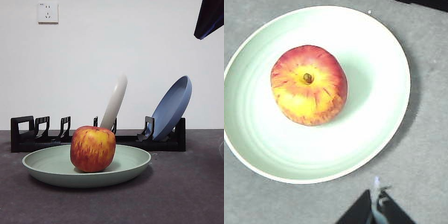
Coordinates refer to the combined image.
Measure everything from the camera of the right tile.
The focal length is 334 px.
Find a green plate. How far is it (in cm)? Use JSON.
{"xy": [373, 120], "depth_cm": 34.7}
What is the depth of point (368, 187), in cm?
32.4
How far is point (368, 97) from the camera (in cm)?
35.6
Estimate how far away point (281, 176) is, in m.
0.32
